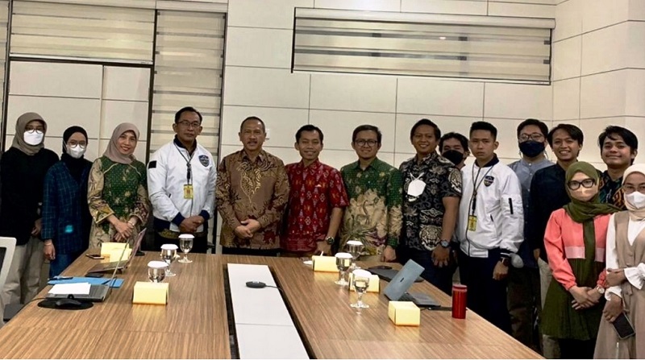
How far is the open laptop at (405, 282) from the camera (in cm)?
243.4
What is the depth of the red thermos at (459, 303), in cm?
225.0
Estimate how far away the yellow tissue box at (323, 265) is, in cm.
307.4
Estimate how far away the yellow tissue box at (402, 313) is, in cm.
207.8
